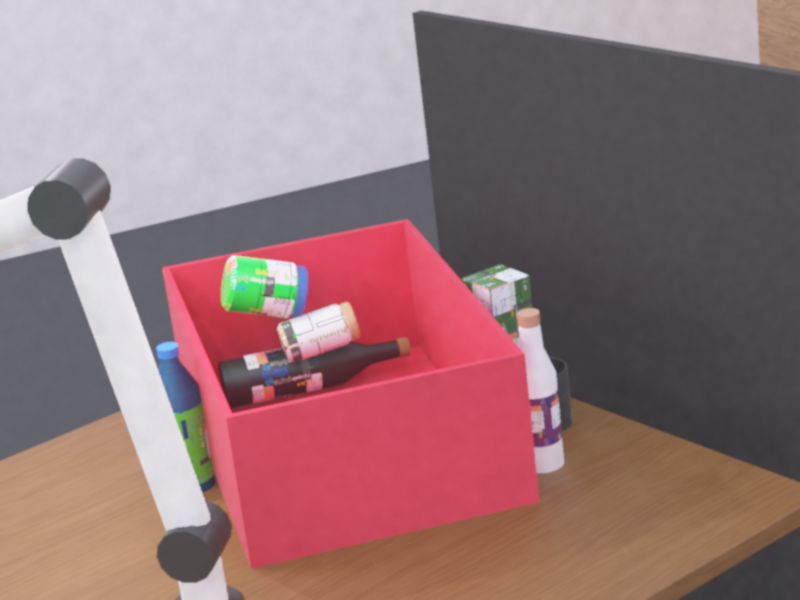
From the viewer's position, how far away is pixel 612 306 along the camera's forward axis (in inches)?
117.38

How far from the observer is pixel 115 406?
469.0 cm

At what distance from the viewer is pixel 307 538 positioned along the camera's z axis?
7.933 feet

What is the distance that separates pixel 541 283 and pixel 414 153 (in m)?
3.22

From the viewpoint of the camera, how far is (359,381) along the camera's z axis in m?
2.92

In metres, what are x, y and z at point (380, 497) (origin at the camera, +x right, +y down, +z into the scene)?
(-0.026, 0.261, 2.425)

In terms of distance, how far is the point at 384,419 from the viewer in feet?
7.83

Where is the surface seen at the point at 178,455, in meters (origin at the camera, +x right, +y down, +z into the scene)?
(-0.264, 0.185, 2.186)

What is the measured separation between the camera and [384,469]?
241.3 cm

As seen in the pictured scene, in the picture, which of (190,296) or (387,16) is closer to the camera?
(190,296)

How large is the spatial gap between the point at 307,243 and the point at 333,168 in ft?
10.82

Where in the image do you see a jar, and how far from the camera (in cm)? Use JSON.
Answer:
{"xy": [318, 331], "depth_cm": 281.4}

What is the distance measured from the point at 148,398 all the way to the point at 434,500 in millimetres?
475

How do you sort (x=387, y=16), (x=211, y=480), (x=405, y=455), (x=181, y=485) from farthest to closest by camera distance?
1. (x=387, y=16)
2. (x=211, y=480)
3. (x=405, y=455)
4. (x=181, y=485)

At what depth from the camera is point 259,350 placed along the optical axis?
295.4cm

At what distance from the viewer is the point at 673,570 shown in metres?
2.29

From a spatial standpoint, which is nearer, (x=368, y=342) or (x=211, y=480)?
(x=211, y=480)

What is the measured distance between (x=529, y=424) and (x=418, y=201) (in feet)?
11.49
